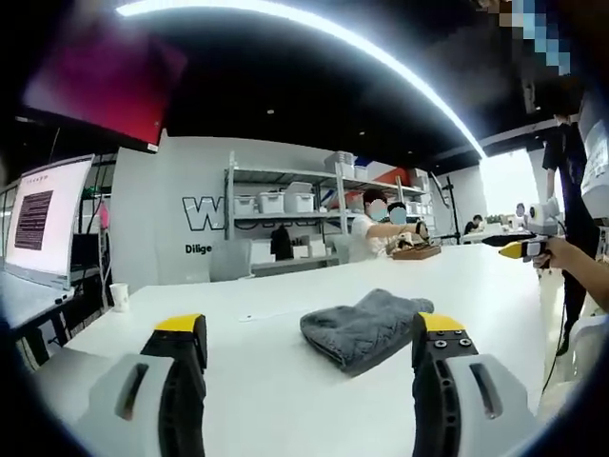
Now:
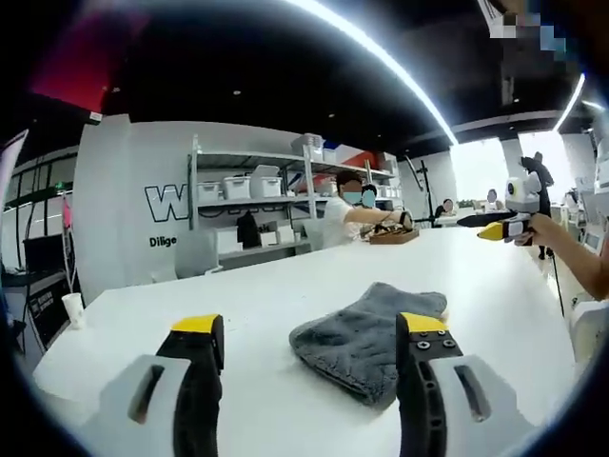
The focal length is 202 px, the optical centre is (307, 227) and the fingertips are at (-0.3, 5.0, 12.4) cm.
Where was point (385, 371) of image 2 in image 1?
[357, 345]
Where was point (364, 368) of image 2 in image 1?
[342, 341]
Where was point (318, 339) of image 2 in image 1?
[319, 322]
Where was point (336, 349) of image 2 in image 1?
[329, 329]
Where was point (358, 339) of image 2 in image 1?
[347, 324]
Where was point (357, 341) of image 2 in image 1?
[346, 325]
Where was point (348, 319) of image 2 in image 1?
[345, 311]
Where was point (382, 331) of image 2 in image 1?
[364, 320]
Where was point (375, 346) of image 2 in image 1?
[354, 327]
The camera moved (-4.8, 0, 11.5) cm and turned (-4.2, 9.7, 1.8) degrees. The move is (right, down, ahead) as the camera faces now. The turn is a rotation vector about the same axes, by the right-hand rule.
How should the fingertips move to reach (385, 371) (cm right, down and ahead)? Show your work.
Same point in image 1: (357, 345)
Lens distortion: too large to triangulate
Depth by eye ≈ 15.9 cm
Right of the camera ≈ 8.2 cm
Down from the camera ≈ 15.0 cm
From the fingertips = (right, down, depth) − fingertips = (8.2, 15.0, 15.9) − (-0.3, 5.0, 12.4) = (8.5, 10.0, 3.5) cm
Would closing now pinch that exact spot? no
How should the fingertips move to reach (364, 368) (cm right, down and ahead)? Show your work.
Same point in image 1: (342, 341)
Lens distortion: too large to triangulate
Depth by eye ≈ 16.6 cm
Right of the camera ≈ 6.0 cm
Down from the camera ≈ 14.7 cm
From the fingertips = (right, down, depth) − fingertips = (6.0, 14.7, 16.6) − (-0.3, 5.0, 12.4) = (6.3, 9.7, 4.2) cm
Would closing now pinch that exact spot? no
